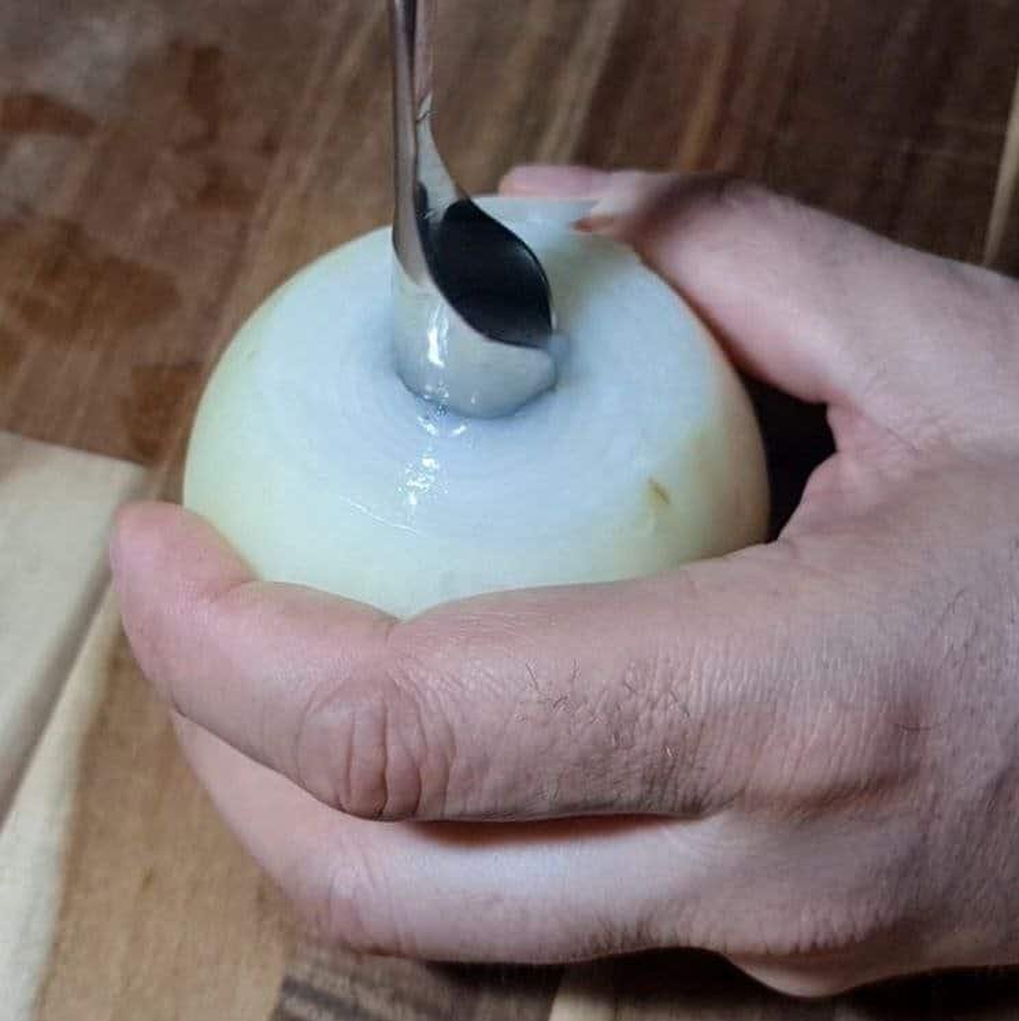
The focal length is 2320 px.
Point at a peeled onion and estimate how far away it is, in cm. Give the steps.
Position in the image: (477, 480)
Opposite edges: (189, 447), (756, 431)
Apparent size = sqrt((756 - 189)^2 + (447 - 431)^2) = 567 px
True size ≈ 8.3 cm
Distance = focal length * true size / apparent size = 2320 * 8.3 / 567 = 34.0 cm
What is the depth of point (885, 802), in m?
0.32
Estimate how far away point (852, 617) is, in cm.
31.7
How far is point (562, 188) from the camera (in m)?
0.39
